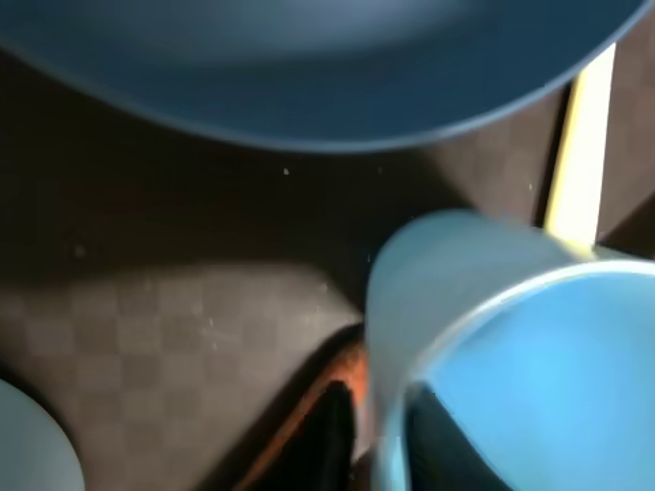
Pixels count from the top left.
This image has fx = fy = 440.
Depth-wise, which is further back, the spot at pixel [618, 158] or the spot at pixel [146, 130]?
The spot at pixel [618, 158]
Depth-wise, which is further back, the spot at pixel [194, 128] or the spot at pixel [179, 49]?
The spot at pixel [179, 49]
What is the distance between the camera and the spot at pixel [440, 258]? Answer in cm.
About 12.2 cm
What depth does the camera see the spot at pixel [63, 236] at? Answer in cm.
About 13.8 cm
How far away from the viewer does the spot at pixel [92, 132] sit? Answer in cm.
About 13.2 cm
